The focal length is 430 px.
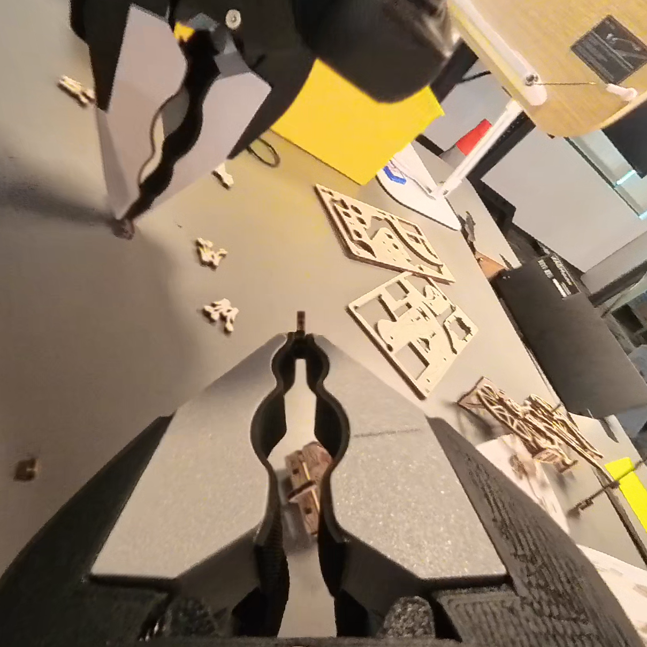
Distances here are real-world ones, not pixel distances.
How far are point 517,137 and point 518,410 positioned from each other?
182.0 cm

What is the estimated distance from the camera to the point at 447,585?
6.0 cm

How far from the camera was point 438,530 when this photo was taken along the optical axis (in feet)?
0.23

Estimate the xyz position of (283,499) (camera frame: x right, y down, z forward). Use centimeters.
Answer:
(-1.9, 8.4, 19.2)

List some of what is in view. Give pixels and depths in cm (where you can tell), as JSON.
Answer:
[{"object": "yellow box", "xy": [350, 122], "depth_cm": 44.0}, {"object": "similar thin dark wooden peg", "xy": [300, 320]}, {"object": "partly built wooden model", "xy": [517, 417], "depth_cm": 34.3}]

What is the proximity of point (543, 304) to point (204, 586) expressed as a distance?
672 millimetres

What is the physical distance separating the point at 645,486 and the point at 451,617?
1.959 ft

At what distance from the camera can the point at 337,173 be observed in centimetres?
48.1

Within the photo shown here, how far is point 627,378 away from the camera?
0.55 metres

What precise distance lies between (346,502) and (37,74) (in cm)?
31.9

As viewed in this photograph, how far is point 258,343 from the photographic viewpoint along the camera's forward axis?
0.808 ft

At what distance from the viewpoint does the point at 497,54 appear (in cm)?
51.6

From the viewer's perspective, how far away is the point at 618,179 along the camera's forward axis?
165.58 inches

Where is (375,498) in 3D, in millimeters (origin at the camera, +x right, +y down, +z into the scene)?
(9, 32, 74)

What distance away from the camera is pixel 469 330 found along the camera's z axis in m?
0.44
